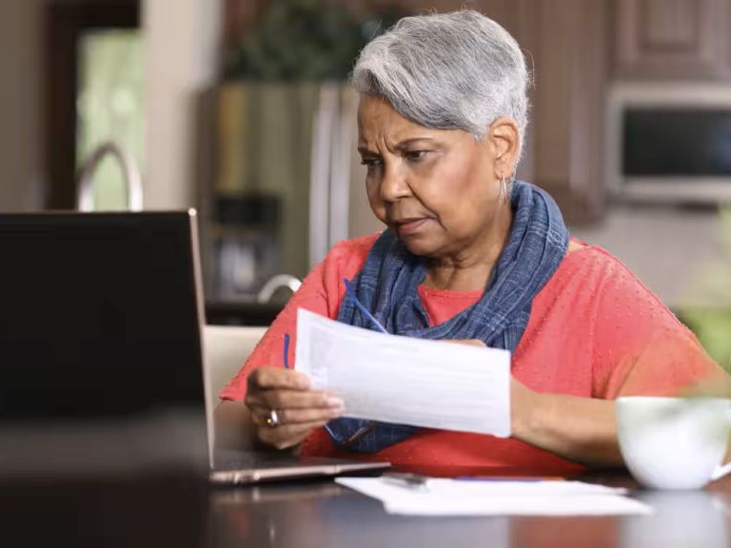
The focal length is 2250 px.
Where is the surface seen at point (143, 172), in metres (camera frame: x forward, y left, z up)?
(9.90, 0.98, 0.45)

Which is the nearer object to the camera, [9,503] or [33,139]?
[9,503]

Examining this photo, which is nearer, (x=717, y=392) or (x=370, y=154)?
(x=717, y=392)

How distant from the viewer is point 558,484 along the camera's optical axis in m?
2.12

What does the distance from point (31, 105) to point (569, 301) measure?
937 cm

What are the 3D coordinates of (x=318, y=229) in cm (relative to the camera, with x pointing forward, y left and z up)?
(814, 17, 16)

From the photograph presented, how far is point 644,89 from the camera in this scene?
839 centimetres

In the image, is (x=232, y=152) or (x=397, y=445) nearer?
(x=397, y=445)

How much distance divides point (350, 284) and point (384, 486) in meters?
1.16

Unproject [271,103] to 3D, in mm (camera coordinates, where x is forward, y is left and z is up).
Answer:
(8281, 346, 630)

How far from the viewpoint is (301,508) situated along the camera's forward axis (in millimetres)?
1902

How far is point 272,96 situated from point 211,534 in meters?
6.68

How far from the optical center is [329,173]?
8138 mm

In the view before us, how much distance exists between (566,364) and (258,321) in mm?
988

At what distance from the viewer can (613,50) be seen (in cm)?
846

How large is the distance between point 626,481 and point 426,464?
1.30 feet

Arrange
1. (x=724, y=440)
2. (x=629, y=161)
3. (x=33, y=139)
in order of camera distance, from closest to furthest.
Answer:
1. (x=724, y=440)
2. (x=629, y=161)
3. (x=33, y=139)

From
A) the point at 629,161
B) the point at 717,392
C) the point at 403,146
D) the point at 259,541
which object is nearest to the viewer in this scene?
the point at 717,392

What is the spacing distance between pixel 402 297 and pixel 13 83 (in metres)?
9.03

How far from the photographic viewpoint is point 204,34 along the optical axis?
888 cm

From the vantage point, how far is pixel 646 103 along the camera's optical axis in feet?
27.5

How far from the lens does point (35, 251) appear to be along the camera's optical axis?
2.11 meters

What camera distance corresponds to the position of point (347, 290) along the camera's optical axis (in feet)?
10.3
